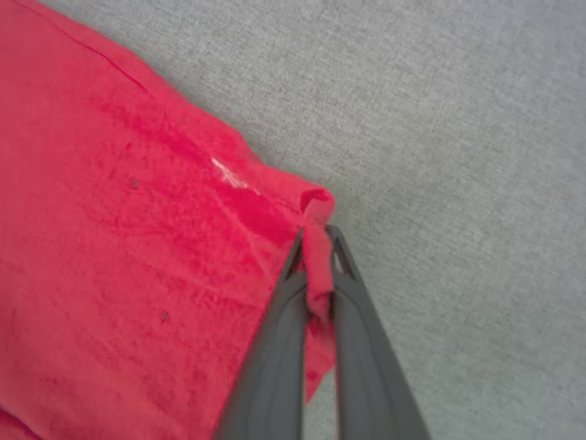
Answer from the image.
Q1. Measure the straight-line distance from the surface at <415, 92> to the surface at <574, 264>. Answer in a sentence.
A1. The actual distance between the surface at <415, 92> and the surface at <574, 264> is close to 115 mm.

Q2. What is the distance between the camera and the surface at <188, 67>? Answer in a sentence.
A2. The surface at <188, 67> is at a depth of 139 mm.

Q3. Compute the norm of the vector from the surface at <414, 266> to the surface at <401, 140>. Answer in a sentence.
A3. A string stretched from the surface at <414, 266> to the surface at <401, 140> would measure 59 mm.

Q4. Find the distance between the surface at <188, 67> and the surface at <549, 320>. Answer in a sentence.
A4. The real-world distance between the surface at <188, 67> and the surface at <549, 320> is approximately 211 mm.

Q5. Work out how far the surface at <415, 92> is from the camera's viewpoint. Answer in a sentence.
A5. The surface at <415, 92> lies at roughly 136 mm from the camera.

